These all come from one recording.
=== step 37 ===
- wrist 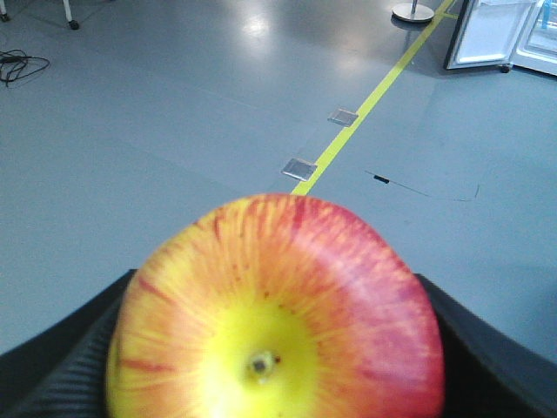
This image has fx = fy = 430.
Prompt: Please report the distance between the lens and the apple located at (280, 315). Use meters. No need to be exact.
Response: 0.1

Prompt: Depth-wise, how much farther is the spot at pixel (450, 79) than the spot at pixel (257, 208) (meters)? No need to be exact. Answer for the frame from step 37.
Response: 2.2

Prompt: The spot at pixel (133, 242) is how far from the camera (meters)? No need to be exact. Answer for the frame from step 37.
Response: 1.5

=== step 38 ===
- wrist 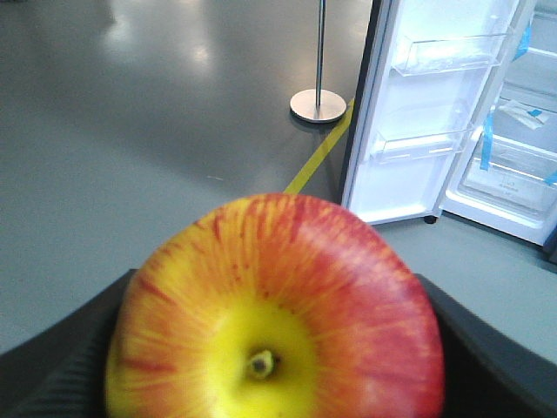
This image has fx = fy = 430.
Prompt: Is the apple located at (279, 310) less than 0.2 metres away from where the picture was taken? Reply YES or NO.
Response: YES.

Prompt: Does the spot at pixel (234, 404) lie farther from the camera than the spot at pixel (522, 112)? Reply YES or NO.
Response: NO.

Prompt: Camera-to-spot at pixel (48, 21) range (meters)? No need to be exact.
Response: 2.8

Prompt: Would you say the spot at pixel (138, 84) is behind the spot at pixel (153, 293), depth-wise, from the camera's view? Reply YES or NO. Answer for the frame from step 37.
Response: YES.

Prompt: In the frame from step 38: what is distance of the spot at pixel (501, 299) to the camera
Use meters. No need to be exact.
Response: 1.4

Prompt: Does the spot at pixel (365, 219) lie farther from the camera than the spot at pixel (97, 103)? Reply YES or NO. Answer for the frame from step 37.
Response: NO.

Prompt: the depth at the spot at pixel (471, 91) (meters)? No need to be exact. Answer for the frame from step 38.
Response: 1.2

